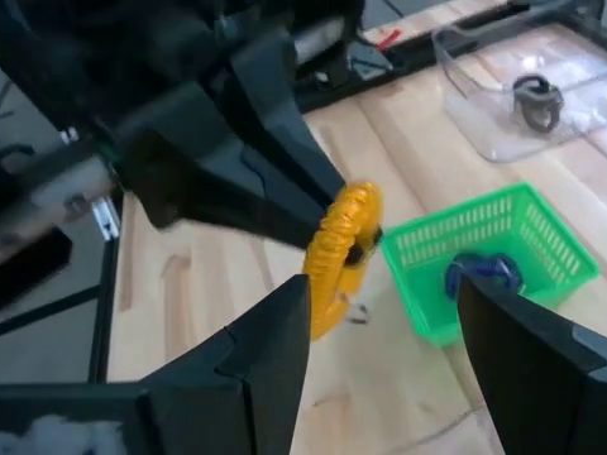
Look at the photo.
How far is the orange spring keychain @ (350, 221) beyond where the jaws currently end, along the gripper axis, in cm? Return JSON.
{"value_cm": 2.0}

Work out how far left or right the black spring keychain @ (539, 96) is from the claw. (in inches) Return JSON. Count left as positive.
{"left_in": -7.2}

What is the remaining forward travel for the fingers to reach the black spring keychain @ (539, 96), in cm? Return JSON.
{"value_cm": 35.1}

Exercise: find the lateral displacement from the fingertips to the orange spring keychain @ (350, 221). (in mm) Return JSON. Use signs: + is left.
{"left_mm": 11}

